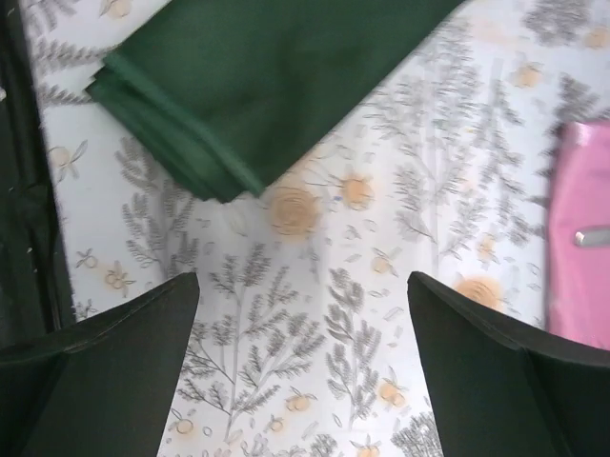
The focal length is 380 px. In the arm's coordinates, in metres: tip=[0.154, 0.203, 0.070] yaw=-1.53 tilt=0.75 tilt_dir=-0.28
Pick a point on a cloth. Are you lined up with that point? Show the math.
Cloth: pixel (355, 208)
Spot straight below the gripper: (272, 249)
Gap right in the image ≈ 0.049 m
Gap up in the image ≈ 0.021 m
Image right, in the arm's axes = (cos(yaw), sin(yaw)) = (cos(-1.53), sin(-1.53)) = (0.041, -0.999)
Image up, in the arm's axes = (-sin(yaw), cos(yaw)) = (0.999, 0.041)
Move = gap right * image right + gap up * image up = 0.049 * (0.041, -0.999) + 0.021 * (0.999, 0.041) = (0.023, -0.048) m
New position = tip + move = (0.154, 0.203) + (0.023, -0.048) = (0.177, 0.155) m
Distance to move = sqrt(0.023^2 + (-0.048)^2) = 0.053 m
Lined up (within 0.02 m)? 0.053 >= 0.02, so no
